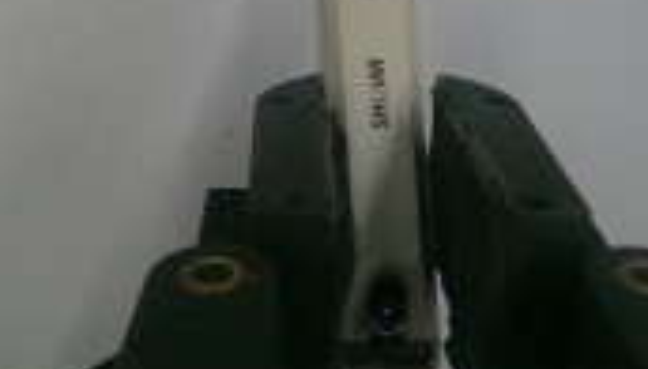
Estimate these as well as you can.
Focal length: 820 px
Next: pixel x=209, y=352 or pixel x=303, y=144, which is closer to the camera?
Answer:
pixel x=209, y=352
Next: pixel x=129, y=103 or pixel x=472, y=246, which is closer to the camera?
Answer:
pixel x=472, y=246
Next: pixel x=427, y=163 or pixel x=258, y=239, which is closer to the camera?
Answer:
pixel x=258, y=239
Distance from pixel x=472, y=246 to pixel x=209, y=352?
Answer:
33 mm
How far are pixel x=129, y=103 and pixel x=303, y=144 from each other?
Answer:
88 mm
Depth of pixel x=457, y=261 from the viewer?
Answer:
90 mm
